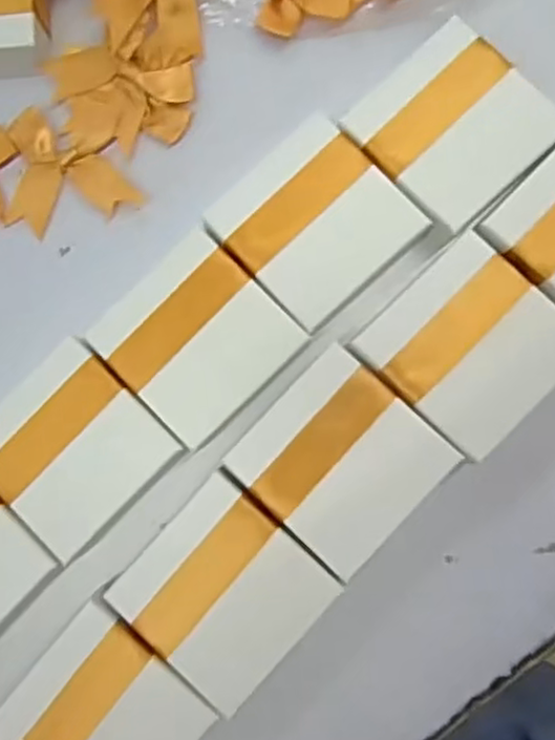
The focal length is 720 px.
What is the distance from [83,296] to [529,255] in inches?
7.55

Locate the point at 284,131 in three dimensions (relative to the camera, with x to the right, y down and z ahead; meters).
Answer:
(0.002, -0.106, 0.319)

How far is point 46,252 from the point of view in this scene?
0.33 m

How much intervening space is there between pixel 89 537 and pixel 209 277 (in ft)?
0.40

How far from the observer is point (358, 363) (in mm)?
305

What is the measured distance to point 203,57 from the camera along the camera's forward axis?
33.6 centimetres

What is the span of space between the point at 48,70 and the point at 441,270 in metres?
0.20

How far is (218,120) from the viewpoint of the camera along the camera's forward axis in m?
0.33

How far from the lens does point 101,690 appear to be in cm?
29.4

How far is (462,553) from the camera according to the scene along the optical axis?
32.6 centimetres

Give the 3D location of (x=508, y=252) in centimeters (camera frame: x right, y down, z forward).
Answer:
(9.4, -4.9, 31.0)

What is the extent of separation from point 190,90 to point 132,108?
0.03 meters

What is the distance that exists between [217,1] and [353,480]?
0.24 m

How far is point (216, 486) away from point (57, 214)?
14.9cm

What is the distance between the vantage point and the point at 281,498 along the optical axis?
30.1cm

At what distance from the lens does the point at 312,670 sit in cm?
30.9

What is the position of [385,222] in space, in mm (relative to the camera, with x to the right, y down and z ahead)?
(44, -63, 310)

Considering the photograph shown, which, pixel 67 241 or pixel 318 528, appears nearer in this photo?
pixel 318 528

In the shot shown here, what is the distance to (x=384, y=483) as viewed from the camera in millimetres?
303
